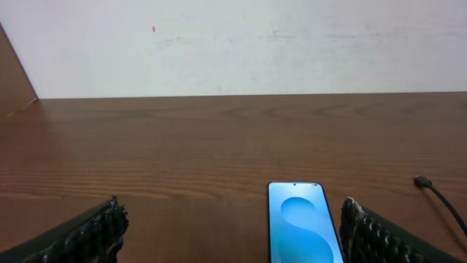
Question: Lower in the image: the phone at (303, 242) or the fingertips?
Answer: In the image, the phone at (303, 242) appears lower than the fingertips.

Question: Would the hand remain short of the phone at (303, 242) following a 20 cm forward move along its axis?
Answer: no

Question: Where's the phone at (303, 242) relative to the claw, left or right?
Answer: In the photo, the phone at (303, 242) is found to the right of the gripper.

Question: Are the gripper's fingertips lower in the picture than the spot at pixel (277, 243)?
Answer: No.

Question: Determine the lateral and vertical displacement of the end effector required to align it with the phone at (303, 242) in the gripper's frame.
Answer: To center the phone at (303, 242) on the tool axis, the gripper moves 7.4 cm to the right and 14.6 cm down.

